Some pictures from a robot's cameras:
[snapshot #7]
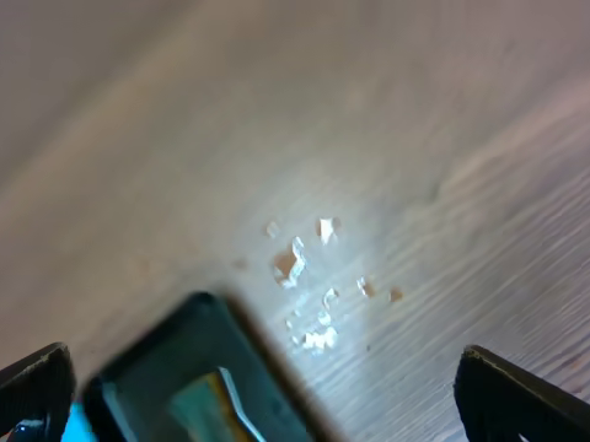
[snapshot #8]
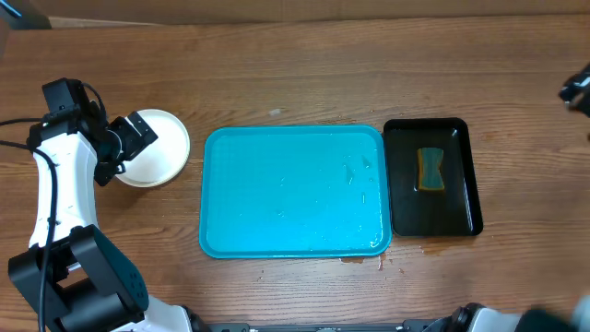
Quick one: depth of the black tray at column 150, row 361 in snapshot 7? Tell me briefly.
It's roughly 423 mm from the lens.
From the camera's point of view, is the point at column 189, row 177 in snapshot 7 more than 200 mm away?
Yes
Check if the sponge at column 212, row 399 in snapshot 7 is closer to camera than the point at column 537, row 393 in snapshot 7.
No
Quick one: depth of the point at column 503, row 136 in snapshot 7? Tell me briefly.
Somewhere near 394 mm.
